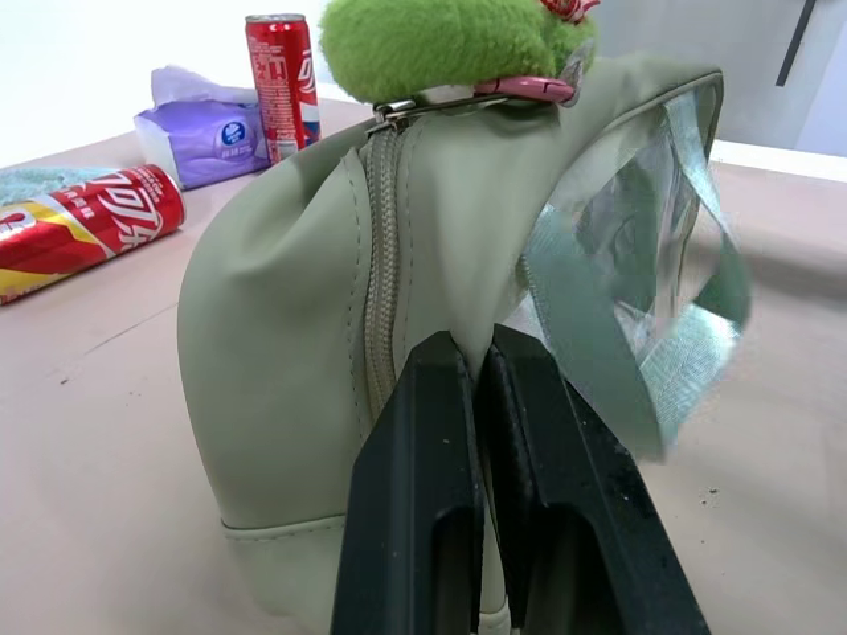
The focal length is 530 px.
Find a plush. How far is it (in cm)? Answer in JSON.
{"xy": [389, 49], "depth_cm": 10.5}
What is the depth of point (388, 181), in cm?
10.8
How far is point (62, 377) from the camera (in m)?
0.28
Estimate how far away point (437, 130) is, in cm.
10.9
